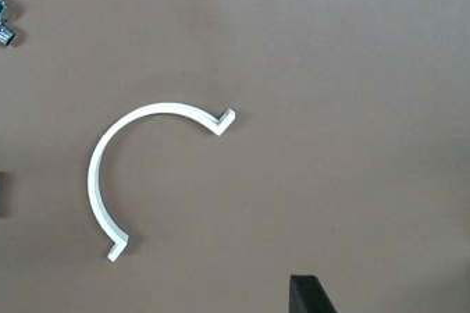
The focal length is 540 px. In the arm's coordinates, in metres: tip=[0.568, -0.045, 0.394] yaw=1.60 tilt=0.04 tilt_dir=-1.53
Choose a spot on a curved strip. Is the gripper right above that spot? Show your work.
Curved strip: at (192, 113)
Where the gripper would land: (172, 112)
Offset right in the image ~ 0.020 m
Offset up in the image ~ -0.001 m
Image right, in the arm's axes = (cos(yaw), sin(yaw)) = (cos(1.60), sin(1.60)) = (-0.029, 1.000)
Image up, in the arm's axes = (-sin(yaw), cos(yaw)) = (-1.000, -0.029)
Move = offset right * image right + offset up * image up = 0.020 * (-0.029, 1.000) + (-0.001) * (-1.000, -0.029) = (0.000, 0.020) m
New position = tip + move = (0.568, -0.045) + (0.000, 0.020) = (0.568, -0.025) m
Distance to move = sqrt(0.000**2 + 0.020**2) = 0.02000 m
Lined up (within 0.02 m)? 0.02000 >= 0.02, so no
